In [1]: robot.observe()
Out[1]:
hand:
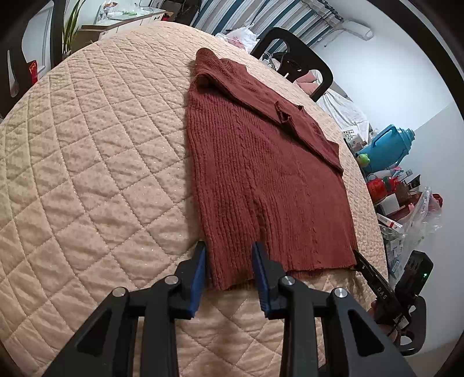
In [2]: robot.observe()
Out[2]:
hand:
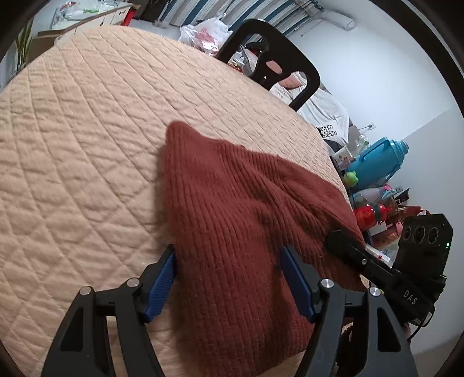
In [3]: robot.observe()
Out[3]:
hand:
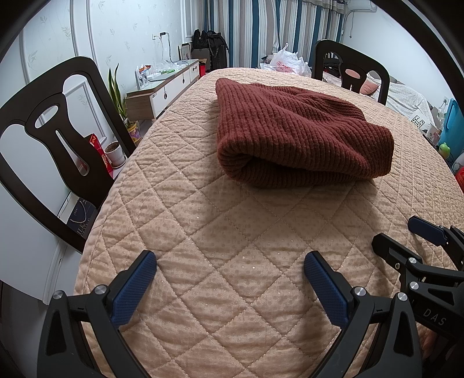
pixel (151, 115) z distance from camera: 137.0 centimetres
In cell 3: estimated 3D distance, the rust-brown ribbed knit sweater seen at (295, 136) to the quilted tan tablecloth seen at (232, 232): 7.9 centimetres
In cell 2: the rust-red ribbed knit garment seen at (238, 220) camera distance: 12.0 centimetres
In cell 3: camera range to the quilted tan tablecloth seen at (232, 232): 12.2 centimetres
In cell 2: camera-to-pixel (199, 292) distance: 9.7 centimetres
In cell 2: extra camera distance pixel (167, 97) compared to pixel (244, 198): 5.0 centimetres
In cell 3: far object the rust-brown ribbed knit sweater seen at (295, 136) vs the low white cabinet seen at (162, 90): The low white cabinet
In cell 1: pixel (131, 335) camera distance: 4.9 centimetres
